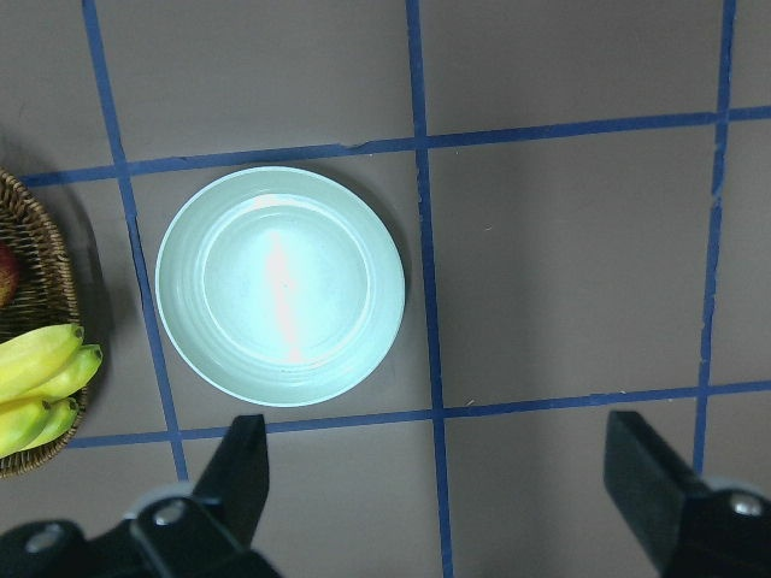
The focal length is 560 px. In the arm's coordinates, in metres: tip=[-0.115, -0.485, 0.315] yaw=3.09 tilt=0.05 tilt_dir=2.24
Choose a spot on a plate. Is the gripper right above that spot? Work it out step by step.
Plate: at (280, 276)
Going straight down, the gripper lands at: (405, 242)
Offset right in the image ≈ -0.104 m
Offset up in the image ≈ -0.025 m
Image right, in the arm's axes = (cos(yaw), sin(yaw)) = (cos(3.09), sin(3.09)) = (-0.999, 0.052)
Image up, in the arm's axes = (-sin(yaw), cos(yaw)) = (-0.052, -0.999)
Move = offset right × image right + offset up × image up = -0.104 × (-0.999, 0.052) + (-0.025) × (-0.052, -0.999) = (0.105, 0.020) m
New position = tip + move = (-0.115, -0.485) + (0.105, 0.020) = (-0.010, -0.465) m
Length of the move = √(0.105² + 0.020²) = 0.107 m
Lined up (within 0.02 m)? 0.107 ≥ 0.02, so no
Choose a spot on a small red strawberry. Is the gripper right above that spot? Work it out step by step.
Small red strawberry: at (9, 265)
Going straight down, the gripper lands at: (405, 242)
Offset right in the image ≈ -0.308 m
Offset up in the image ≈ -0.007 m
Image right, in the arm's axes = (cos(yaw), sin(yaw)) = (cos(3.09), sin(3.09)) = (-0.999, 0.052)
Image up, in the arm's axes = (-sin(yaw), cos(yaw)) = (-0.052, -0.999)
Move = offset right × image right + offset up × image up = -0.308 × (-0.999, 0.052) + (-0.007) × (-0.052, -0.999) = (0.308, -0.009) m
New position = tip + move = (-0.115, -0.485) + (0.308, -0.009) = (0.193, -0.494) m
Length of the move = √(0.308² + (-0.009)²) = 0.308 m
Lined up (within 0.02 m)? 0.308 ≥ 0.02, so no
